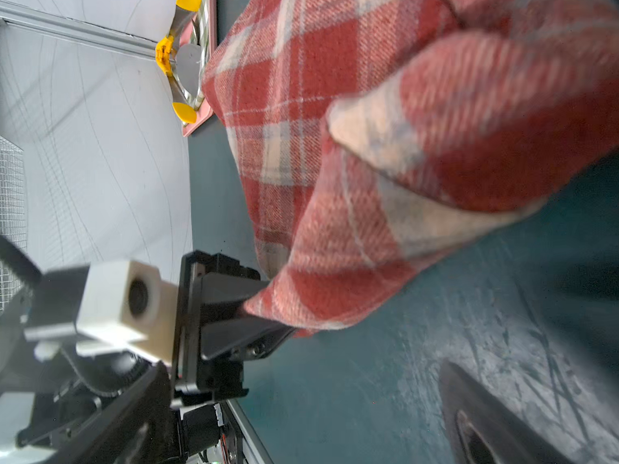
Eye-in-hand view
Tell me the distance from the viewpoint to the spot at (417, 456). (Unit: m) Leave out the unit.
0.160

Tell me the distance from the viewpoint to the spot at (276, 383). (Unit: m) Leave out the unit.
0.305

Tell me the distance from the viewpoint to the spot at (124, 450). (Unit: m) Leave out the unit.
0.077

